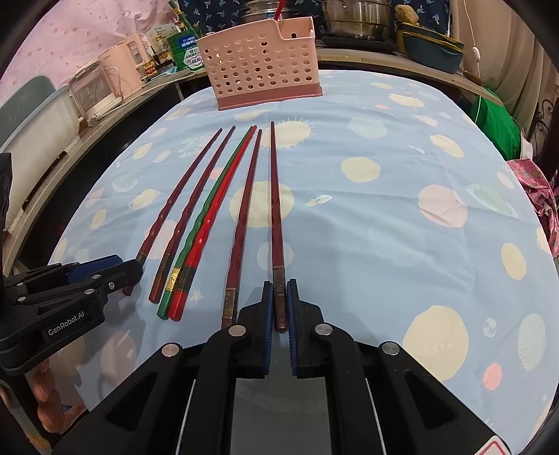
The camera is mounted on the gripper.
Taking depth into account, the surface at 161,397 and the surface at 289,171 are 7 in apart.
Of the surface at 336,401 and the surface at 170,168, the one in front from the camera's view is the surface at 336,401.
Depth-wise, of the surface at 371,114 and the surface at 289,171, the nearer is the surface at 289,171.
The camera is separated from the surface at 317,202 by 6 in.
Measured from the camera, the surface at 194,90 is 27 in away.
